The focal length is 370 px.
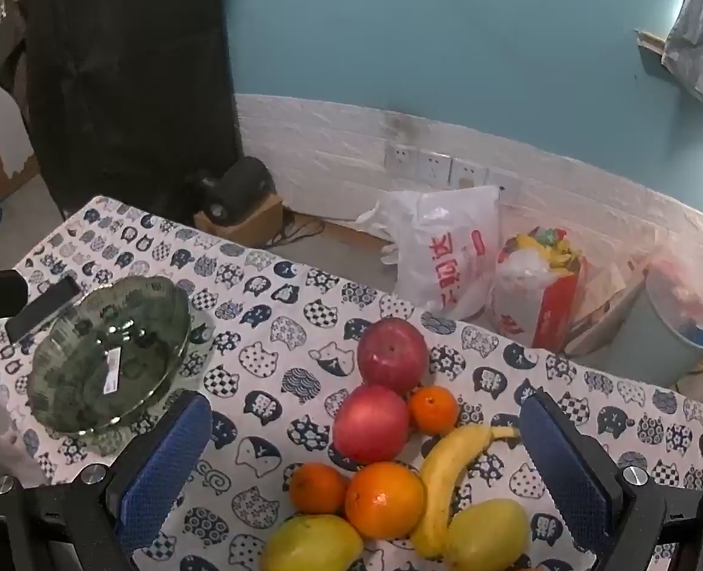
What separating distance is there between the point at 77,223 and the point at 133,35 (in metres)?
0.455

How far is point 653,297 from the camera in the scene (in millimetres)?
566

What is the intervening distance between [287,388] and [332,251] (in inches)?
30.09

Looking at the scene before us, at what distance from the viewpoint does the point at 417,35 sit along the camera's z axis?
0.665m

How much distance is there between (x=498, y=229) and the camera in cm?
81.6

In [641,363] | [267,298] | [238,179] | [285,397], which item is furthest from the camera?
[238,179]

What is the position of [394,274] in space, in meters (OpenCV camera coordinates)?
(0.119, -0.029, 1.025)

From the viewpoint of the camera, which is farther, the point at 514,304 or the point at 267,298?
the point at 514,304

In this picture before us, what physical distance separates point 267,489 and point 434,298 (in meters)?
0.607

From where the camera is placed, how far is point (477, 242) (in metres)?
0.797

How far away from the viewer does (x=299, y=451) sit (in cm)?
32.8

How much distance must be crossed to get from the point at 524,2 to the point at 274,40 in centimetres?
62.8

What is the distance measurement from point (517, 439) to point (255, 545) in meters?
0.274

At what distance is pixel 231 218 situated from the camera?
39.83 inches

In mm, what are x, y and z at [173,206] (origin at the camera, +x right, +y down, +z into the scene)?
(-514, -230, 974)

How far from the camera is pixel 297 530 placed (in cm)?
22.9

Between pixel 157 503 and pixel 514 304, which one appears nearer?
pixel 157 503

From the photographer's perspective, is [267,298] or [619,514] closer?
[619,514]

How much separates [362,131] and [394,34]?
0.891 feet

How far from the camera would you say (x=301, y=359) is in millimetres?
392

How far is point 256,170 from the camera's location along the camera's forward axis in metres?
1.081

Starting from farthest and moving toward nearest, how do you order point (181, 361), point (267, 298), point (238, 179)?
1. point (238, 179)
2. point (267, 298)
3. point (181, 361)

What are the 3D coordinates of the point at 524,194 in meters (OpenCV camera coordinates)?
(0.397, -0.213, 0.777)
